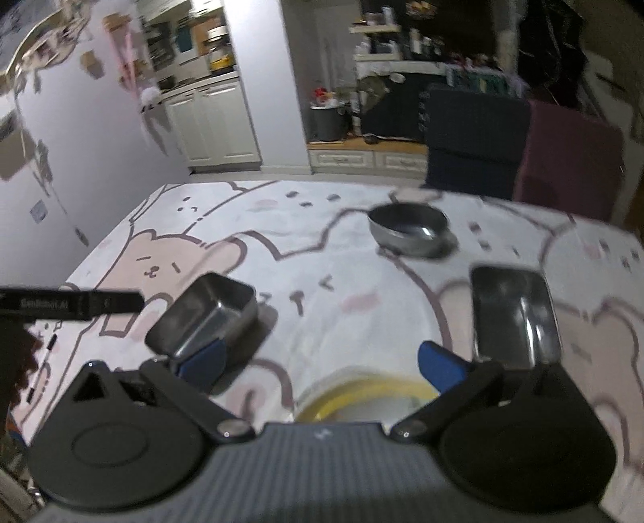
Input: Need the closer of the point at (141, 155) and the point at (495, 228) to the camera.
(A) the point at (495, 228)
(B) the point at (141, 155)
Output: (A) the point at (495, 228)
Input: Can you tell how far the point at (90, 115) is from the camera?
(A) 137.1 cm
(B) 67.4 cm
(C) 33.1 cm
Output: (B) 67.4 cm
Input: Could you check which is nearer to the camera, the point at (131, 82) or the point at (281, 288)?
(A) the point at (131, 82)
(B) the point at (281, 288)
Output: (B) the point at (281, 288)
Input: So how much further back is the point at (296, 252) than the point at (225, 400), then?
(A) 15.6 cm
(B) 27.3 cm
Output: (A) 15.6 cm
